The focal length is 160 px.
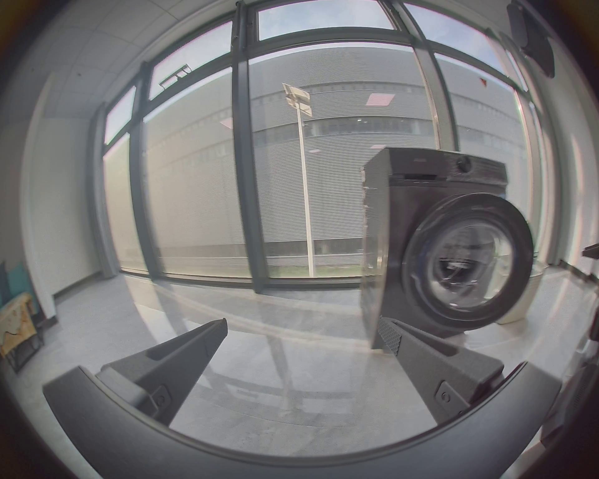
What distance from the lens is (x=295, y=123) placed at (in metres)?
0.98

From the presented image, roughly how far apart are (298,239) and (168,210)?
131.9cm

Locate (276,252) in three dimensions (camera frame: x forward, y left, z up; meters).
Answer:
(1.255, 0.172, -0.102)

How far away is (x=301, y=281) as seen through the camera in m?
1.24

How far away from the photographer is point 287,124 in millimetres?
990

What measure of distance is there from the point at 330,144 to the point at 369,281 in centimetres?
88.3

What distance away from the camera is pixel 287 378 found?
0.54m

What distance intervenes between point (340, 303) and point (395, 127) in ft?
4.11

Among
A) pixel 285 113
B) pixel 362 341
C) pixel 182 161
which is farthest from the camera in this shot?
pixel 182 161

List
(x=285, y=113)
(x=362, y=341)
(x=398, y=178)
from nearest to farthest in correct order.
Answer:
(x=398, y=178) < (x=362, y=341) < (x=285, y=113)

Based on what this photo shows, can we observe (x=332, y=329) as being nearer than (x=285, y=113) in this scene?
Yes

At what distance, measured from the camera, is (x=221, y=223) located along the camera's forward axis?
1.25 metres

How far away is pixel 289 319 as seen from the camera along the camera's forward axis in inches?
35.62

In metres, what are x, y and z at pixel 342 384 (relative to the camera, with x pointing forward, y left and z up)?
(0.487, -0.168, -0.566)

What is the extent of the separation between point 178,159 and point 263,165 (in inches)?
33.36

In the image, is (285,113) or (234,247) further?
(234,247)

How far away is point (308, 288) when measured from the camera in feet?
3.99

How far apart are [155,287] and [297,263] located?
1.55 metres

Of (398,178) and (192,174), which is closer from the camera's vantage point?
(398,178)

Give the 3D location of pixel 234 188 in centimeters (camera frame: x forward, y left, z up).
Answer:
(114.9, 48.5, 38.0)

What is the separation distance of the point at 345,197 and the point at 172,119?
1.77 m

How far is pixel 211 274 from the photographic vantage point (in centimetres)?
142.3

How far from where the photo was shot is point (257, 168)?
1.11m
